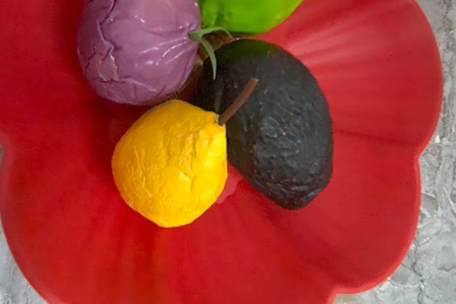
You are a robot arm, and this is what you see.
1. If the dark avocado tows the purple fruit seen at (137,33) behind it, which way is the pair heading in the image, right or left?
right
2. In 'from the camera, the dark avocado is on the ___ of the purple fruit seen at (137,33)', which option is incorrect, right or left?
left
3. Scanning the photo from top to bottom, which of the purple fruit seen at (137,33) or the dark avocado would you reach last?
the dark avocado
